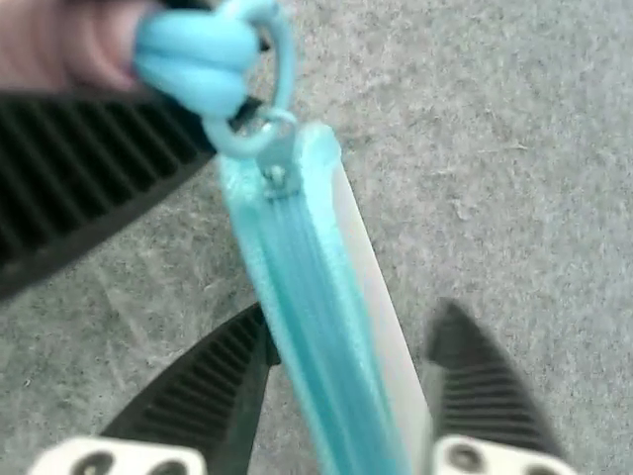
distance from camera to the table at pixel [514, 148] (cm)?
27.4 cm.
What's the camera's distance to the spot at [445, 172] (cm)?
25.4 cm.
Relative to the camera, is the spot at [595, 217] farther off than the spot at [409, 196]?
Yes.
